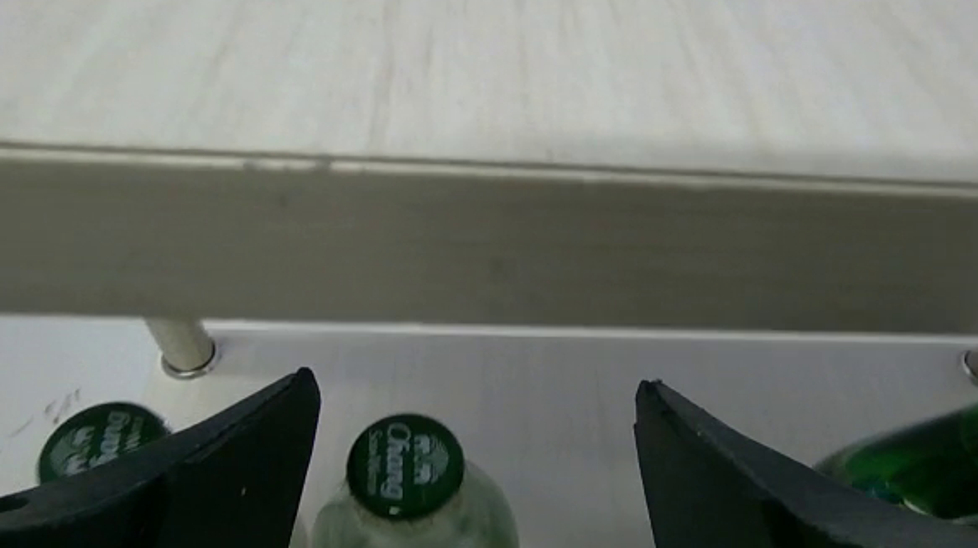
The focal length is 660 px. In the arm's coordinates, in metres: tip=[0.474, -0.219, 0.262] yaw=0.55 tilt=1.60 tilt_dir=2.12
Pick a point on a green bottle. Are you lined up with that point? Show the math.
Green bottle: pixel (967, 461)
Spot straight below the gripper: (461, 491)
Error right in the image ≈ 0.146 m
Error up in the image ≈ 0.009 m
Image right, in the arm's axes = (cos(yaw), sin(yaw)) = (cos(0.55), sin(0.55)) = (0.853, 0.523)
Image up, in the arm's axes = (-sin(yaw), cos(yaw)) = (-0.523, 0.853)
Move = error right · image right + error up · image up = 0.146 · (0.853, 0.523) + 0.009 · (-0.523, 0.853) = (0.120, 0.084) m
Target = tip + move = (0.474, -0.219) + (0.120, 0.084) = (0.594, -0.135) m
Distance to move = √(0.120² + 0.084²) = 0.146 m
Lined up (within 0.02 m)? 0.146 ≥ 0.02, so no
